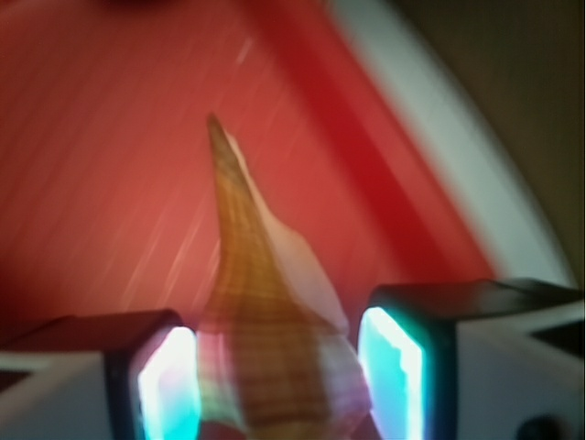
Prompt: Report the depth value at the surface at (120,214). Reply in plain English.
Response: Close to 8 centimetres.

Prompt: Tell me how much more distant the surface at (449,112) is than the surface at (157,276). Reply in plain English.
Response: It's 2 centimetres farther away.

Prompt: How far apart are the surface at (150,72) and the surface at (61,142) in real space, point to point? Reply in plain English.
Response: 3 centimetres or so.

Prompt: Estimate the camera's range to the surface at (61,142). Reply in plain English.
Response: Depth: 9 centimetres.

